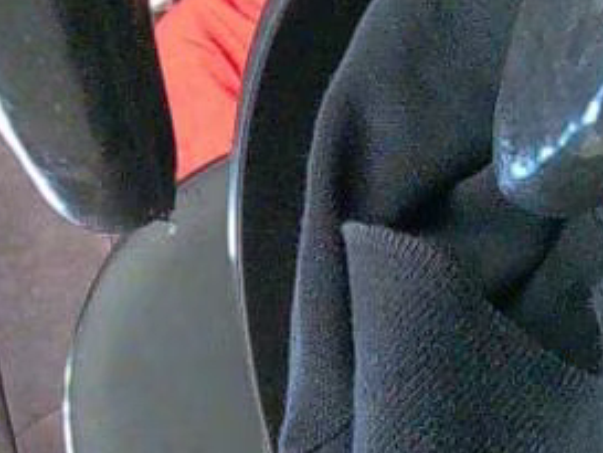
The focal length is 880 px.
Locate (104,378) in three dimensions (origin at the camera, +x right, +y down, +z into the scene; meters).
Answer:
(-0.090, 0.069, 0.394)

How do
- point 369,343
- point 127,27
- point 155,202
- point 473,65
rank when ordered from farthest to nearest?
point 473,65, point 369,343, point 155,202, point 127,27

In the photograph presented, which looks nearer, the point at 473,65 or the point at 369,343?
the point at 369,343

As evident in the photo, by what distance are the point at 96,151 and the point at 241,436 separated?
0.302 meters

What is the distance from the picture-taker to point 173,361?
384 mm

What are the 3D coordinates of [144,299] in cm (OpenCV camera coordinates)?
(-7.0, 3.2, 39.1)

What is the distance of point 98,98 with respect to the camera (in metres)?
0.077

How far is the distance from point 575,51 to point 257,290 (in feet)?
0.868

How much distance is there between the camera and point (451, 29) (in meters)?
0.187

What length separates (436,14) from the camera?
189 mm

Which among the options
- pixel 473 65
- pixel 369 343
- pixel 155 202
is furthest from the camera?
pixel 473 65

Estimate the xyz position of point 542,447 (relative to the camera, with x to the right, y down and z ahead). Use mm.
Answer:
(33, 31, 120)

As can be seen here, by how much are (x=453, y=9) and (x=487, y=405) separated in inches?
3.67

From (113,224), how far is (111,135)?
19 mm

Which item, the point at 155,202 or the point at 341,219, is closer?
the point at 155,202

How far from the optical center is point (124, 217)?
0.096 m

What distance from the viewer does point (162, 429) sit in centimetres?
38.1

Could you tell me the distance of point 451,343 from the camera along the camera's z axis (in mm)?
132

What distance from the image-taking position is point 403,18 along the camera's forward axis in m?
0.192

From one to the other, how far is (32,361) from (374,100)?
828mm

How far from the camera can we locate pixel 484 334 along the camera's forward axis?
0.435 ft
